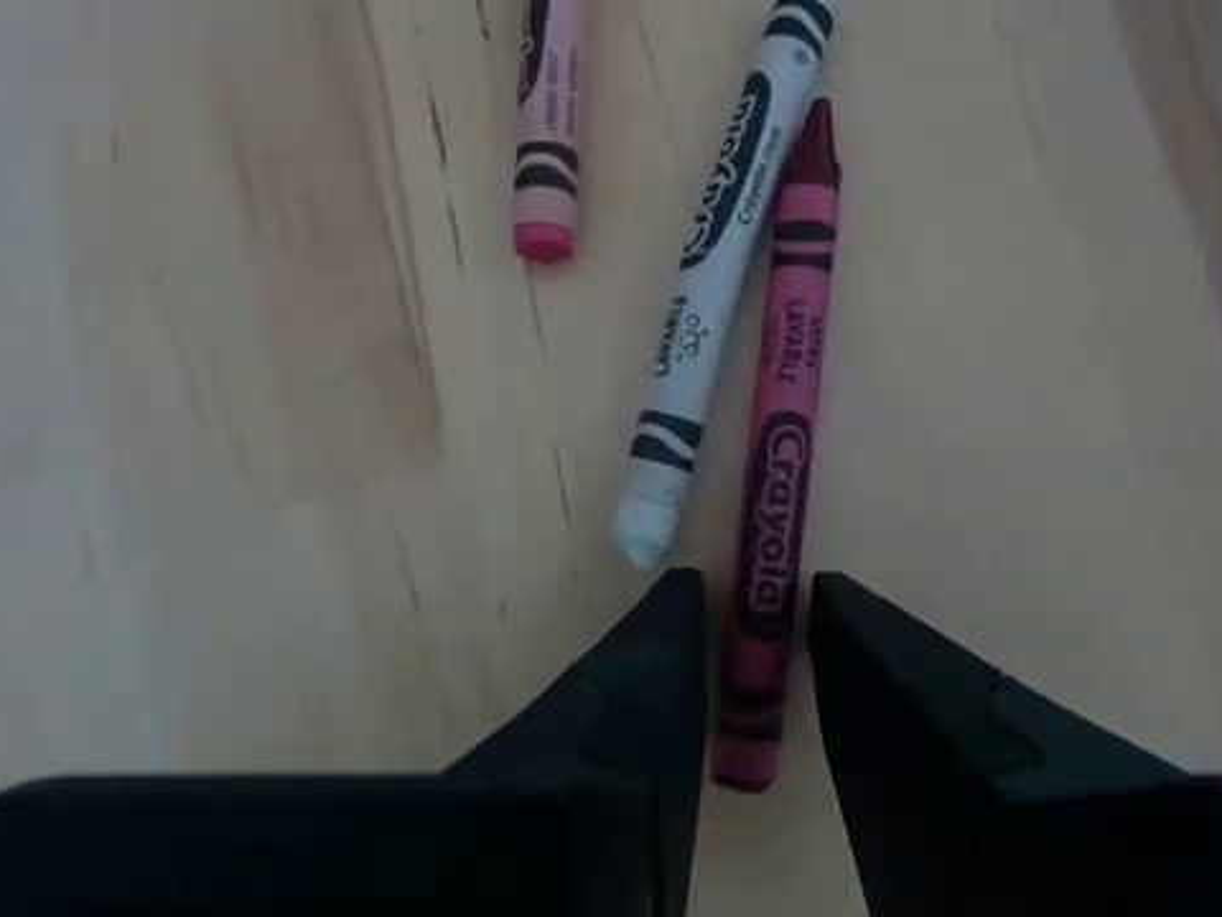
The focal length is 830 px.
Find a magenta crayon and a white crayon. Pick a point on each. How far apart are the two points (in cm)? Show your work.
Magenta crayon: pixel (808, 207), depth ≈ 11.1 cm
White crayon: pixel (777, 90), depth ≈ 11.2 cm
Gap across the image ≈ 1.7 cm
Depth gap = 11.2 − 11.1 = 0.1 cm
Straight-line distance = √(gap across the image² + depth gap²) = √(1.7² + 0.1²) = 1.7 cm
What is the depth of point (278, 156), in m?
0.116
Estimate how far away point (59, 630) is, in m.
0.107
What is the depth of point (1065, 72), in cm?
12.1
